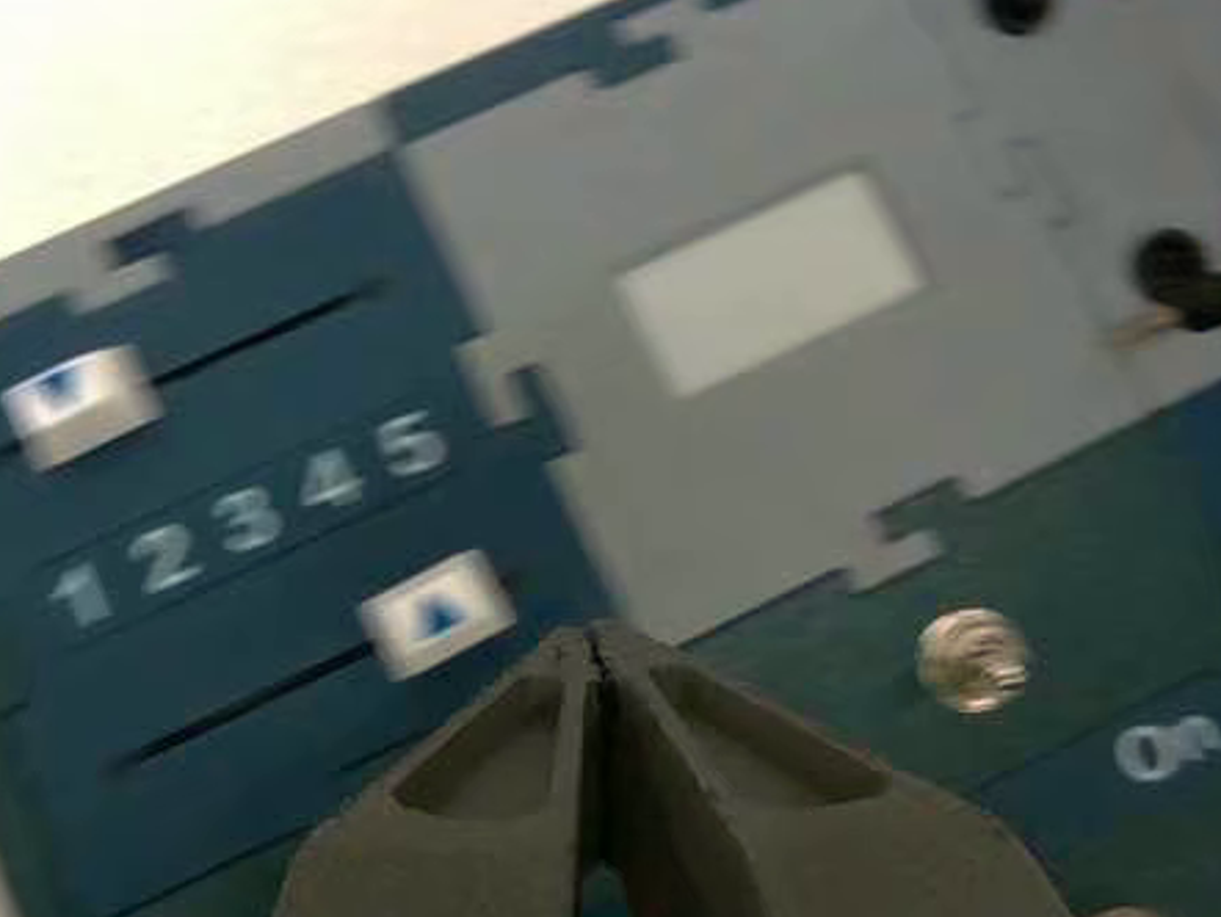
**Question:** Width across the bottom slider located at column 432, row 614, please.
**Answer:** 1.4 centimetres

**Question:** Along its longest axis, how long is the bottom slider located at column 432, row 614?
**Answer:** 2.2 centimetres

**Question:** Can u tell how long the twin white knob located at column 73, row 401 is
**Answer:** 2.2 centimetres

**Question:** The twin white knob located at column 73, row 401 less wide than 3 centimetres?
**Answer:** Yes

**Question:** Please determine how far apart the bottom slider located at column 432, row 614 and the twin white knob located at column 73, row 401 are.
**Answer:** 6.6 centimetres

